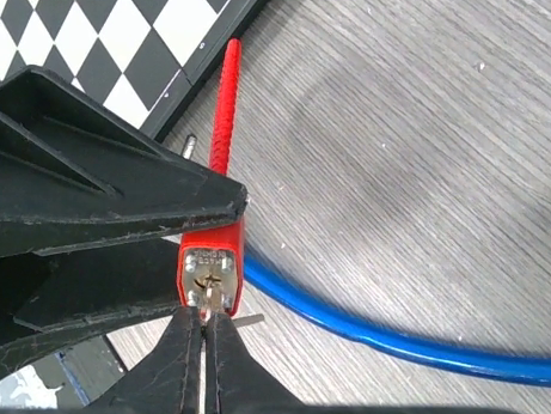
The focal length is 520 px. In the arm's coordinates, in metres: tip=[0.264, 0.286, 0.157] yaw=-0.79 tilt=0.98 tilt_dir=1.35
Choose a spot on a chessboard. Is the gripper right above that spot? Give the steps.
Chessboard: at (129, 31)
Going straight down, the gripper lands at: (388, 271)
Error right in the picture ~ -0.159 m
Error up in the picture ~ 0.141 m
Picture right, in the arm's axes = (cos(yaw), sin(yaw)) = (cos(-0.79), sin(-0.79)) = (0.704, -0.710)
Picture up, in the arm's axes = (-sin(yaw), cos(yaw)) = (0.710, 0.704)
Move = error right * picture right + error up * picture up = -0.159 * (0.704, -0.710) + 0.141 * (0.710, 0.704) = (-0.012, 0.212) m
Goal = tip + move = (0.264, 0.286) + (-0.012, 0.212) = (0.252, 0.498) m
Length of the move = sqrt((-0.012)**2 + 0.212**2) = 0.212 m
Lined up (within 0.02 m)? 0.212 >= 0.02, so no
